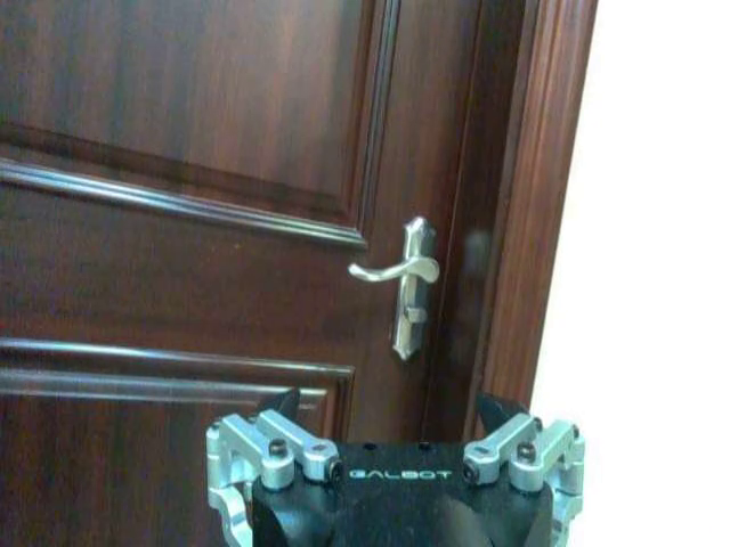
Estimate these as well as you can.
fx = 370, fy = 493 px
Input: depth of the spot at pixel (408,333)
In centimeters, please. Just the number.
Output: 51.0
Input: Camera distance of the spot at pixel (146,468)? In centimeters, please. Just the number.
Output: 43.4
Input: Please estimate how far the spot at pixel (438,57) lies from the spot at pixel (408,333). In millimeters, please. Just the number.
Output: 274
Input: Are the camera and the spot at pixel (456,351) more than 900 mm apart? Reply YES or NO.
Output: NO.
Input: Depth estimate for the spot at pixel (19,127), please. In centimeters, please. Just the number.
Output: 36.1
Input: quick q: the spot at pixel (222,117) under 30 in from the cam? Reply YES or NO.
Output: YES.
